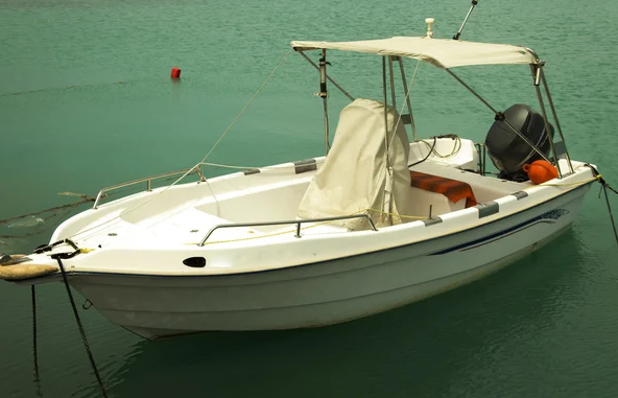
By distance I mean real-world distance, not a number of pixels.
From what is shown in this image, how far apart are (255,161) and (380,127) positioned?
4775 millimetres

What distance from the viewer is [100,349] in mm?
6349

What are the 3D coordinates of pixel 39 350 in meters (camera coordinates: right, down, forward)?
(-2.32, 1.30, 6.30)

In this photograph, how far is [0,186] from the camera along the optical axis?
10.1m

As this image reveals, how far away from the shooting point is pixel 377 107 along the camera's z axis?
689 cm

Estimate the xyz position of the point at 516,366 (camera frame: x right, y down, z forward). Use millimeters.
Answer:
(1780, 1435, 6293)

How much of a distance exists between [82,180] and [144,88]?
229 inches

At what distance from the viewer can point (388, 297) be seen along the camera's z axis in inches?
262

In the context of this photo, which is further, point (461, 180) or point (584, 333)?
point (461, 180)

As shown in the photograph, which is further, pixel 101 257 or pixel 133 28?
pixel 133 28

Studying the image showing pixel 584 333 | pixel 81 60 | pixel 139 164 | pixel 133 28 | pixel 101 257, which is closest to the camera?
pixel 101 257

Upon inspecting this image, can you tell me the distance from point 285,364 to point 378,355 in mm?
820

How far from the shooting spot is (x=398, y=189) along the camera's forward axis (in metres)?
6.85

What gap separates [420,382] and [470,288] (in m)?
1.68

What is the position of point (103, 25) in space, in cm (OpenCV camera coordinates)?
(-620, -524, 2217)

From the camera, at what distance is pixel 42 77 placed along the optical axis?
16.5 meters

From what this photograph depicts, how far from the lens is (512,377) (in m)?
6.13

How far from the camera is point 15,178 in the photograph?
1046 centimetres

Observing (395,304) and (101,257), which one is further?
(395,304)

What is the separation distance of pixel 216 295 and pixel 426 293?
2175 mm

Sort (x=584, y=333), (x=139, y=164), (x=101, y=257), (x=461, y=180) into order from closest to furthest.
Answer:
(x=101, y=257)
(x=584, y=333)
(x=461, y=180)
(x=139, y=164)

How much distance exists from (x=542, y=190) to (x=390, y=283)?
6.62 feet

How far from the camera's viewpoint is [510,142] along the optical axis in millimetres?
8083
